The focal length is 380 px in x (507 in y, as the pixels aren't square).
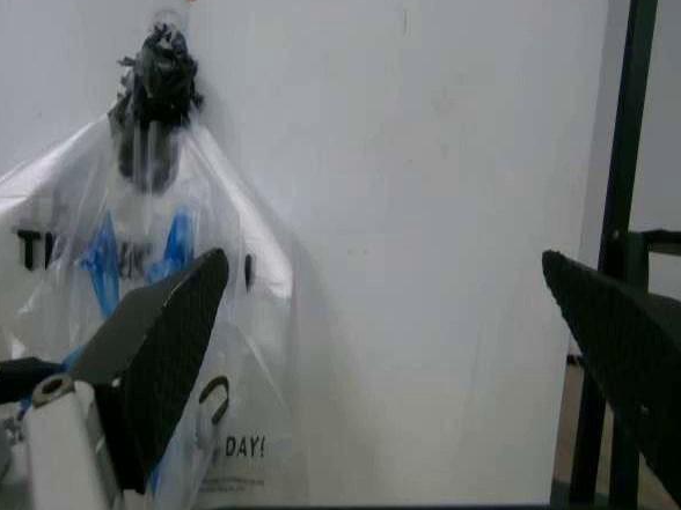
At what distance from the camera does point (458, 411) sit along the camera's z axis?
0.45 m

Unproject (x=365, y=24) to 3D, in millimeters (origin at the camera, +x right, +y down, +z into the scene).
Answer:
(29, -197, 425)

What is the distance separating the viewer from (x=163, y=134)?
384mm

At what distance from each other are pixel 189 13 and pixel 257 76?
0.296 feet

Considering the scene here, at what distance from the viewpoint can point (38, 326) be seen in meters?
0.39

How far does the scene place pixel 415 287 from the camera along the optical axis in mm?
439

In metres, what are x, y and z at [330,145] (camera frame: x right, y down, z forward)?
(-0.011, -0.094, 0.427)

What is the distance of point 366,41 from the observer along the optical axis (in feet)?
1.40

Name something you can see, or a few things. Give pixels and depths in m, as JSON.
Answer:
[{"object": "bag", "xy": [46, 275], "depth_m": 0.385}]

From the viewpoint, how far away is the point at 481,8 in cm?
43.4

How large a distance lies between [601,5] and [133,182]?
560 mm

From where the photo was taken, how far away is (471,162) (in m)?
0.44

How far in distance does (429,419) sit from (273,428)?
0.18 metres

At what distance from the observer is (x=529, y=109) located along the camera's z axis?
443 millimetres

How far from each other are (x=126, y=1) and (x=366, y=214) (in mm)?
316
